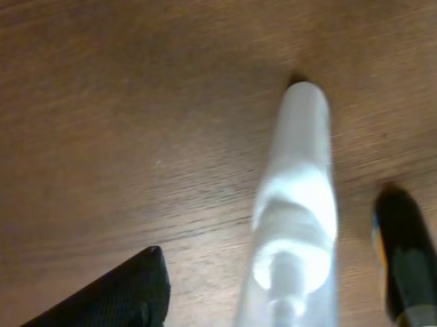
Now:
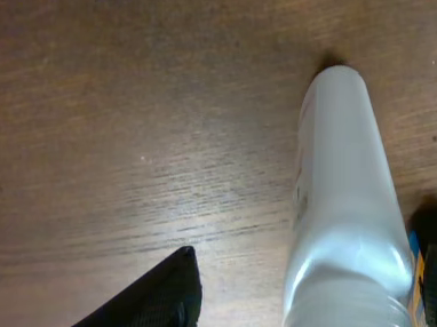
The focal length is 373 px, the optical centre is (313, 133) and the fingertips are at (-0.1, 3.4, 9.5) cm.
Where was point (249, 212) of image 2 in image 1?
[244, 204]
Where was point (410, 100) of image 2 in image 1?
[360, 105]
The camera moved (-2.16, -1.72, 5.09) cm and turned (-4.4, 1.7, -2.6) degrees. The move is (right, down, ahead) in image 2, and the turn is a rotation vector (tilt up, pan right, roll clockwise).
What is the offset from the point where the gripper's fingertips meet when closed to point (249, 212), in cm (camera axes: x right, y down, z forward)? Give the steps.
Same point in image 1: (244, 204)
Lens distortion: small
Without the rotation = (244, 204) rotated by (4.4, -1.7, 2.6) degrees = (231, 172)
Shift in y = 172 - 212 = -40 px
Pixels from centre = 172 - 133 = 39 px
Depth = (focal length * move down - pixels from centre * move ahead) / shift = (373 * (-1.72) - 39 * 5.09) / (-40) = (-641.56 - 198.51) / (-40) = -840.07 / (-40) = 21.0 cm
Right of the camera = (x - centre x) * depth / focal length = (249 - 313) * 21.0 / 373 = -3.6 cm
Down from the camera = (y - centre y) * depth / focal length = (212 - 133) * 21.0 / 373 = 4.4 cm
From the fingertips = (right, down, depth) - fingertips = (-3.6, 4.4, 21.0) - (-0.1, 3.4, 9.5) = (-3.5, 1.0, 11.5) cm
Between the fingers? no
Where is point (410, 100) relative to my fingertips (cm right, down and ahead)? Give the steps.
Same point in image 1: (360, 105)
Lens distortion: small
Without the rotation = (360, 105) rotated by (4.4, -1.7, 2.6) degrees = (351, 78)
Shift in x = 351 - 410 = -59 px
Pixels from centre = 351 - 313 = 38 px
Depth = (focal length * move right - pixels from centre * move ahead) / shift = (373 * (-2.16) - 38 * 5.09) / (-59) = (-805.68 - 193.42) / (-59) = -999.1 / (-59) = 16.9 cm
Right of the camera = (x - centre x) * depth / focal length = (410 - 313) * 16.9 / 373 = 4.4 cm
Down from the camera = (y - centre y) * depth / focal length = (100 - 133) * 16.9 / 373 = -1.5 cm
From the fingertips = (right, down, depth) - fingertips = (4.4, -1.5, 16.9) - (-0.1, 3.4, 9.5) = (4.5, -4.9, 7.4) cm
Between the fingers? no
